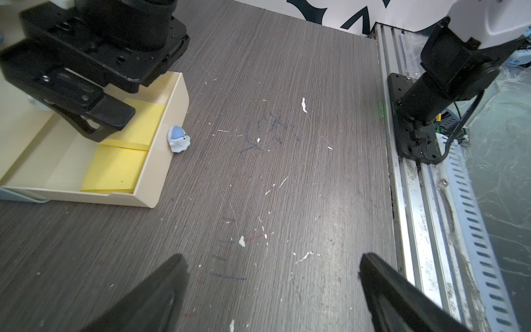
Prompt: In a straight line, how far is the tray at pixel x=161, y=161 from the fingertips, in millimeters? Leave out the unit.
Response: 189

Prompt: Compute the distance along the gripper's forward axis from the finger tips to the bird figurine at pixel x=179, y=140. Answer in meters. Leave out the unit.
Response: 0.159

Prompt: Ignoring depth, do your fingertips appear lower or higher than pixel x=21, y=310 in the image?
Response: higher

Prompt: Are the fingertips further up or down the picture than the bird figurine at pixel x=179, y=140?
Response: down

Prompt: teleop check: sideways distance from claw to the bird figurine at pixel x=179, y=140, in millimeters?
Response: left: 115

